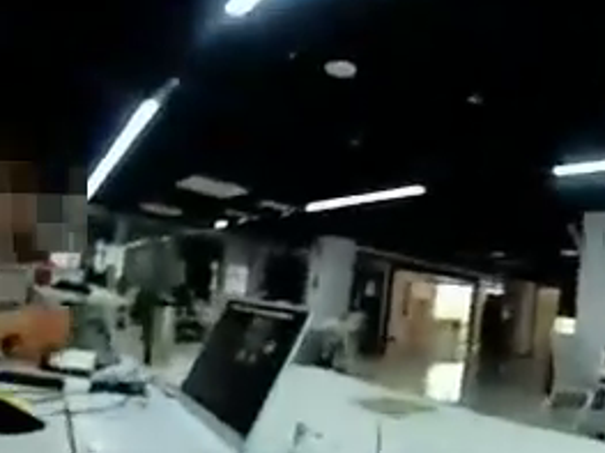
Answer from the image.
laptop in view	YES
